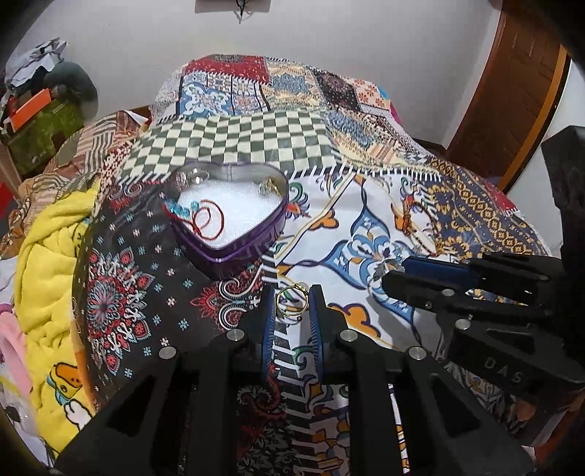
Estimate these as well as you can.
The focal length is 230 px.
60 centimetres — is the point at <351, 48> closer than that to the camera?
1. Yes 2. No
2. No
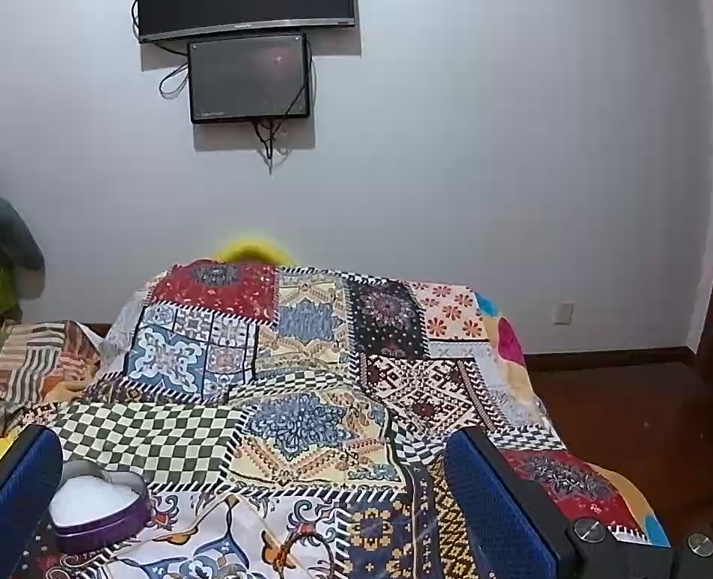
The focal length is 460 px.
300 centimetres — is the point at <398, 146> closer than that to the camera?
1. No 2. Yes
2. Yes
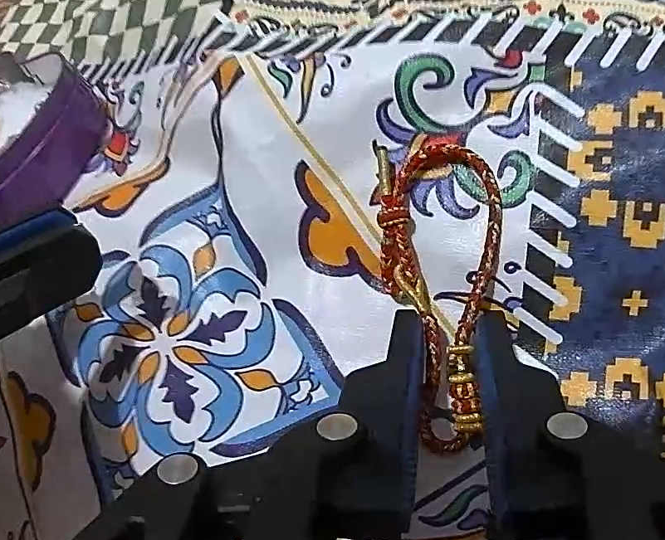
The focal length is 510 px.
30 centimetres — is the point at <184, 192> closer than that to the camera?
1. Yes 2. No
1. Yes
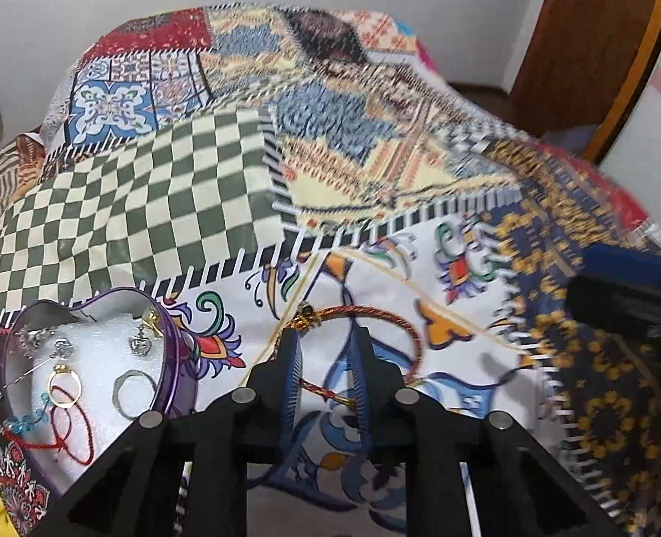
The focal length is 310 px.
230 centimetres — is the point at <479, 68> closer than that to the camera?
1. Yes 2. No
1. Yes
